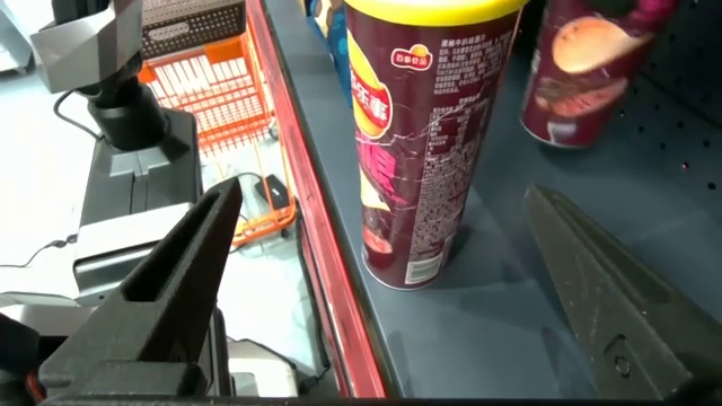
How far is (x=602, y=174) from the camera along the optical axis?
336 millimetres

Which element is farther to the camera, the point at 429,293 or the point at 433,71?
the point at 429,293

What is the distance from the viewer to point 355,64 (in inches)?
5.53

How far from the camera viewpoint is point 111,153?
0.515 metres

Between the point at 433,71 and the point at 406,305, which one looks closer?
the point at 433,71

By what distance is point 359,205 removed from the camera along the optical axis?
0.332 meters

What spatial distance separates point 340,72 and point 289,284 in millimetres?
967

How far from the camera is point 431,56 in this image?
0.119m

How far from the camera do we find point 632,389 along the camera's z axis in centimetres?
7.6

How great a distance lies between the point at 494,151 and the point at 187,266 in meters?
0.333

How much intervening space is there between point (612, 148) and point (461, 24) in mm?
321

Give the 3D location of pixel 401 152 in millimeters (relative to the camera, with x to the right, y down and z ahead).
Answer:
(17, -21, 158)

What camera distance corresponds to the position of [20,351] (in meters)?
0.298

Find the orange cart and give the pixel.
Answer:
(209, 73)

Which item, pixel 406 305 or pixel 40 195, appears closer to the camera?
pixel 406 305

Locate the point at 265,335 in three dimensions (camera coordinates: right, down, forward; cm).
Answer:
(-29.6, 41.7, 115.6)

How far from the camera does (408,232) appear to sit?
206 mm

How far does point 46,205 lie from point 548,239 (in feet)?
6.614
